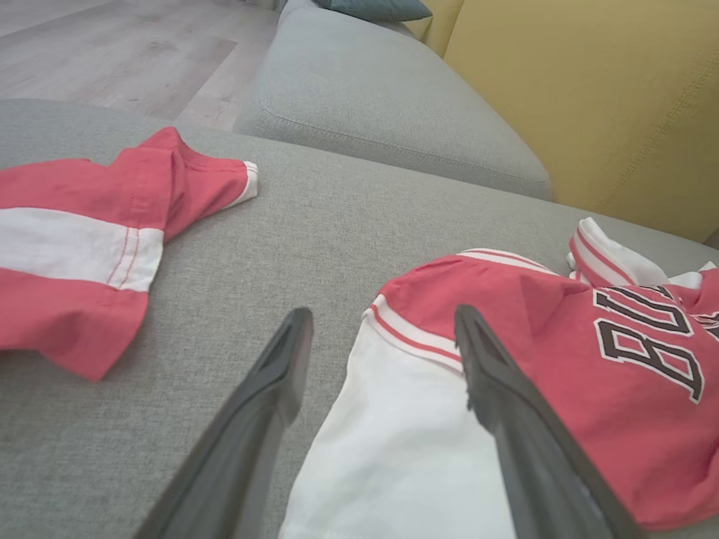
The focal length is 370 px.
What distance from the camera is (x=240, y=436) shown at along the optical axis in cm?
6.7

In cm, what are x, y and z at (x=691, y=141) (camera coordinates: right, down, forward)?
(51.7, -20.2, 53.0)

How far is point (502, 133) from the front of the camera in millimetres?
720

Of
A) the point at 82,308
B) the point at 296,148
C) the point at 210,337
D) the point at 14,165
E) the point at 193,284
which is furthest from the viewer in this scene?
the point at 296,148

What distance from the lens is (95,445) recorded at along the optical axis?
0.451 feet

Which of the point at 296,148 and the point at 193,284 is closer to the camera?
the point at 193,284

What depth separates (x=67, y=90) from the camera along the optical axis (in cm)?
115.7

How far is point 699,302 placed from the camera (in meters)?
0.26

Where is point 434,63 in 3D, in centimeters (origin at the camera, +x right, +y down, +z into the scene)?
(23.0, -63.0, 112.2)

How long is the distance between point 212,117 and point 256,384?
4.591ft

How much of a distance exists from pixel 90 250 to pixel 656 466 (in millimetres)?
299

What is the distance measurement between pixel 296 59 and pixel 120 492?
75.9cm

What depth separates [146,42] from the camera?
1.68m

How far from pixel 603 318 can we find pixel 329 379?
16.2cm

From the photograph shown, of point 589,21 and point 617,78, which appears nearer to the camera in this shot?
point 617,78

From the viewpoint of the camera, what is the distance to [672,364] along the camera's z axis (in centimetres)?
18.6

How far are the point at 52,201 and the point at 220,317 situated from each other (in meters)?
0.10

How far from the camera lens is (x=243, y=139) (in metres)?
0.37

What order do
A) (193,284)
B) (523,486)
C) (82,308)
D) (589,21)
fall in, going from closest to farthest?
(523,486) < (82,308) < (193,284) < (589,21)

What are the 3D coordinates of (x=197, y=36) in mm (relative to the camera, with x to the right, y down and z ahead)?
(-841, -1214, 1963)

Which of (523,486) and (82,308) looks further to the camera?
(82,308)

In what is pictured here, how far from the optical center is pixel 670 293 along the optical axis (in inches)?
9.29

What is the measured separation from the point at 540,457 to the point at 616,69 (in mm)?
791
